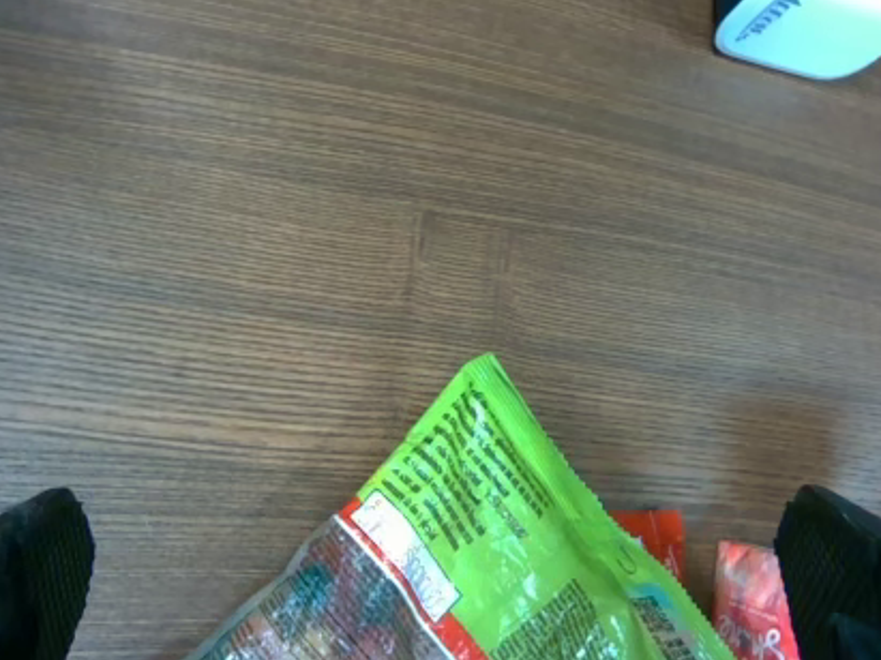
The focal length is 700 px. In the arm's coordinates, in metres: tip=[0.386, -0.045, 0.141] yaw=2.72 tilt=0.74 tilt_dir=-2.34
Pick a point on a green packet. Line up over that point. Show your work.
Green packet: pixel (472, 566)
Spot straight below the gripper: (300, 477)
Gap right in the picture: about 0.054 m
Gap up in the picture: about -0.027 m
Picture right, in the arm's axes = (cos(yaw), sin(yaw)) = (cos(2.72), sin(2.72)) = (-0.912, 0.409)
Picture up, in the arm's axes = (-sin(yaw), cos(yaw)) = (-0.409, -0.912)
Move = gap right * picture right + gap up * picture up = 0.054 * (-0.912, 0.409) + (-0.027) * (-0.409, -0.912) = (-0.038, 0.047) m
Goal = tip + move = (0.386, -0.045) + (-0.038, 0.047) = (0.348, 0.002) m
Distance to move = sqrt((-0.038)^2 + 0.047^2) = 0.060 m
Lined up before moving (within 0.02 m)? 0.060 >= 0.02, so no
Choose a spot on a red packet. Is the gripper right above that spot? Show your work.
Red packet: pixel (654, 526)
Spot straight below the gripper: (300, 477)
Gap right in the picture: about 0.138 m
Gap up in the picture: about -0.018 m
Picture right, in the arm's axes = (cos(yaw), sin(yaw)) = (cos(2.72), sin(2.72)) = (-0.912, 0.409)
Picture up, in the arm's axes = (-sin(yaw), cos(yaw)) = (-0.409, -0.912)
Move = gap right * picture right + gap up * picture up = 0.138 * (-0.912, 0.409) + (-0.018) * (-0.409, -0.912) = (-0.118, 0.073) m
Goal = tip + move = (0.386, -0.045) + (-0.118, 0.073) = (0.268, 0.028) m
Distance to move = sqrt((-0.118)^2 + 0.073^2) = 0.139 m
Lined up (within 0.02 m)? 0.139 >= 0.02, so no
